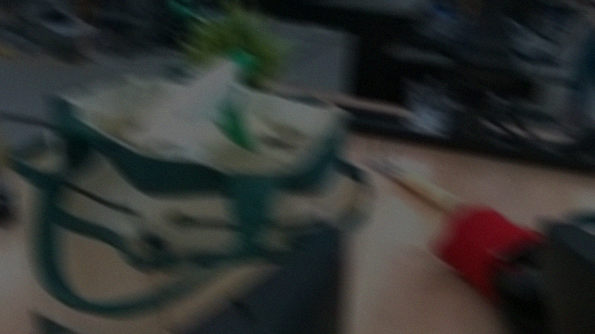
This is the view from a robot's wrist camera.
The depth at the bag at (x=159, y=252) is 11.0 inches.
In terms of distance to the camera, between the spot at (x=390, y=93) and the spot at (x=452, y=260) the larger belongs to the spot at (x=390, y=93).
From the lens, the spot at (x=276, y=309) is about 2.9 inches away.
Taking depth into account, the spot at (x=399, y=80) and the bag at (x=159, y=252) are 34.0 inches apart.
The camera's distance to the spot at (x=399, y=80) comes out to 42.3 inches.
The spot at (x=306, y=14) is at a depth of 42.8 inches.
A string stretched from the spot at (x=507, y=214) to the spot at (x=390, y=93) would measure 22.4 inches.
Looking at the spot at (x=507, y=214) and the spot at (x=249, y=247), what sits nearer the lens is the spot at (x=249, y=247).
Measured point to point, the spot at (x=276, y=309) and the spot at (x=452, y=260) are 15.6 inches apart.
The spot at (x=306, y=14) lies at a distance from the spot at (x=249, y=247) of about 34.6 inches.
